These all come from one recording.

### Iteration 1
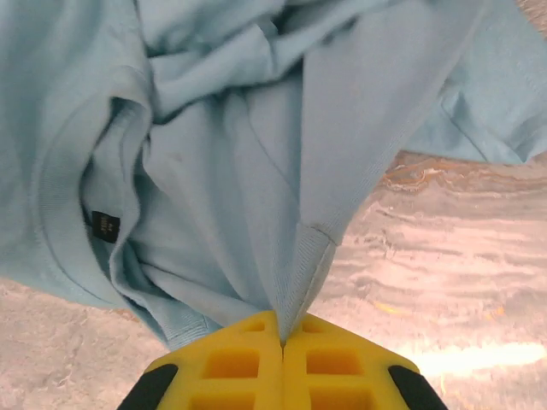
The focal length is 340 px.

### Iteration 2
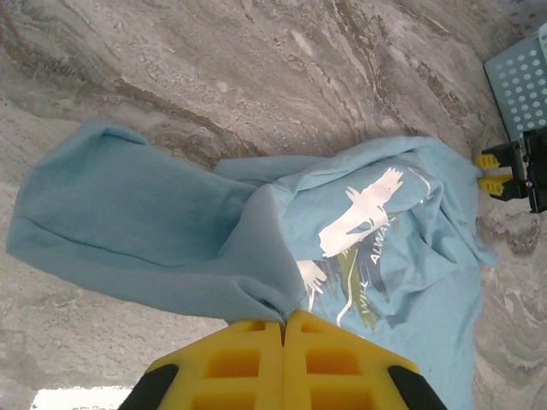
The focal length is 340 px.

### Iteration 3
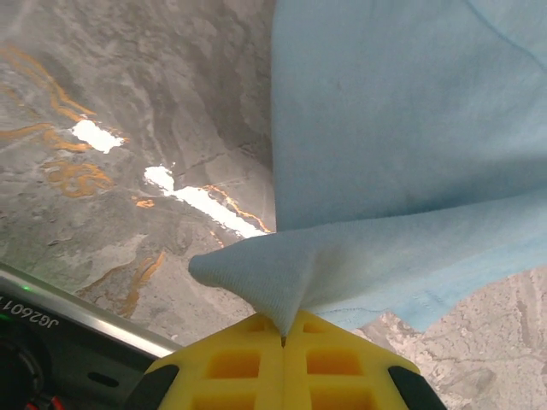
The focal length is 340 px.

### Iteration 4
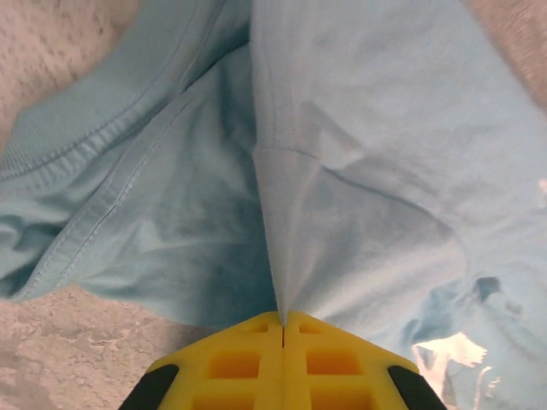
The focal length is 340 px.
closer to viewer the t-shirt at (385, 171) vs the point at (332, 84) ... The point at (332, 84)
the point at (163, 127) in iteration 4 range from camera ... 13.5 cm
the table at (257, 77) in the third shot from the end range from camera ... 33.0 cm
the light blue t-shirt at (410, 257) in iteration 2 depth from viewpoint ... 40.2 cm
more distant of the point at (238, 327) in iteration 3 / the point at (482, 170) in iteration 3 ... The point at (482, 170) in iteration 3
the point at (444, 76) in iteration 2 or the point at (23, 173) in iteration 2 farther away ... The point at (444, 76) in iteration 2
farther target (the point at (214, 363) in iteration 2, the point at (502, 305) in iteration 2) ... The point at (502, 305) in iteration 2
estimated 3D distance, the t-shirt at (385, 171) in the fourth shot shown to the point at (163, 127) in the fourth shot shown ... 11.8 cm
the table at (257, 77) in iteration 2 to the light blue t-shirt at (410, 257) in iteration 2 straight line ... 27.1 cm
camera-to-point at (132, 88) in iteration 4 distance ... 13.1 cm
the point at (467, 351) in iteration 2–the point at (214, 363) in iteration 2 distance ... 48.8 cm
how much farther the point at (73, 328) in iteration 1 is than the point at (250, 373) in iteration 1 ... 15.7 cm
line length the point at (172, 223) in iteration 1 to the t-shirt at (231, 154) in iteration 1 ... 5.5 cm
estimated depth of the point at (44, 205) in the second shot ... 22.2 cm
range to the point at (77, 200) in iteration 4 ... 13.0 cm
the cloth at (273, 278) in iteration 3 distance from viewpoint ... 8.6 cm
